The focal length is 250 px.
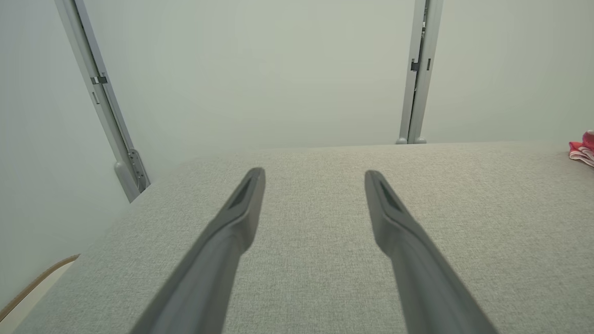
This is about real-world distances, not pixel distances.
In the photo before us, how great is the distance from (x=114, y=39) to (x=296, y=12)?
1.869 feet

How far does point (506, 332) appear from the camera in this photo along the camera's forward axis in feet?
0.625

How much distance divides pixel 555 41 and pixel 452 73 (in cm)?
32.6

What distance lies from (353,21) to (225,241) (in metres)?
0.807

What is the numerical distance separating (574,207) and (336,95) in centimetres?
64.0

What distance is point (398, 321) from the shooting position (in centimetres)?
20.8

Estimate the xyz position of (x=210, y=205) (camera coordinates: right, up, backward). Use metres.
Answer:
(-0.124, -0.055, -0.366)

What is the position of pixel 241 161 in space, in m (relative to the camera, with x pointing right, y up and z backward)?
(-0.108, 0.012, -0.496)

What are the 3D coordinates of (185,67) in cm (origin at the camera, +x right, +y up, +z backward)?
(-35.5, 31.7, -80.0)

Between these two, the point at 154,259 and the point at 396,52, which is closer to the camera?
the point at 154,259

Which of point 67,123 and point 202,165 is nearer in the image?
point 202,165

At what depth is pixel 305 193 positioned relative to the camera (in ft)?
1.200

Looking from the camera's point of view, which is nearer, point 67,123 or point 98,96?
point 67,123

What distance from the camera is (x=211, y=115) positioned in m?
0.871

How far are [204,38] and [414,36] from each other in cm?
63.5

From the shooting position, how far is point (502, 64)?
29.05 inches

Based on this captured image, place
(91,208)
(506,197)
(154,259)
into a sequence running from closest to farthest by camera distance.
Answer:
(154,259) < (506,197) < (91,208)

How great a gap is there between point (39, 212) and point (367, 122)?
910mm

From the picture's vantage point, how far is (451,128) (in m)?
0.845

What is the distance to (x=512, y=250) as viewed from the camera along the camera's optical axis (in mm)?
250

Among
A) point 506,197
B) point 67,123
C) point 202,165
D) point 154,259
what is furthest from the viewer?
point 67,123

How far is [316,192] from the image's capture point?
1.200ft

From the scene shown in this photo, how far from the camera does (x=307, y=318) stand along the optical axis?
0.710ft
